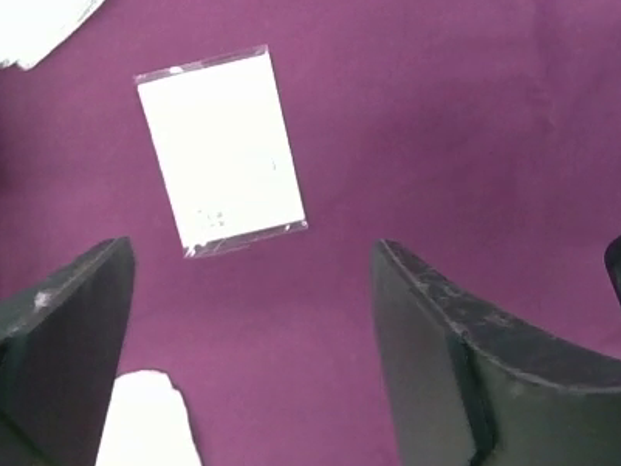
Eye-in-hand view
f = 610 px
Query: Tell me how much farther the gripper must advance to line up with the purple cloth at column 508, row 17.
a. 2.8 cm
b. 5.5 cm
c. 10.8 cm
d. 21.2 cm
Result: c. 10.8 cm
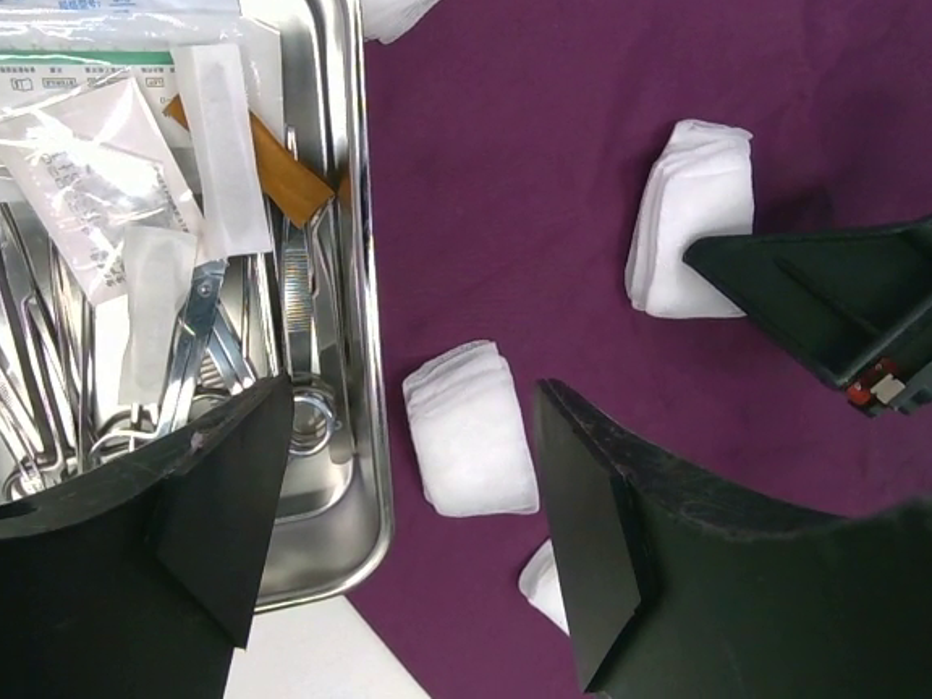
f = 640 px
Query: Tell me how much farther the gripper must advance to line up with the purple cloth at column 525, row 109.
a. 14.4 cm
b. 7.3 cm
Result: a. 14.4 cm
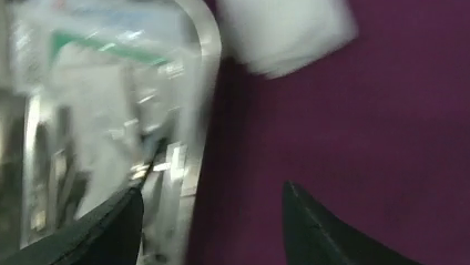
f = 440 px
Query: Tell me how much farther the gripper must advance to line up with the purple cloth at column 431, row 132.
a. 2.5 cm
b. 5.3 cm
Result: b. 5.3 cm
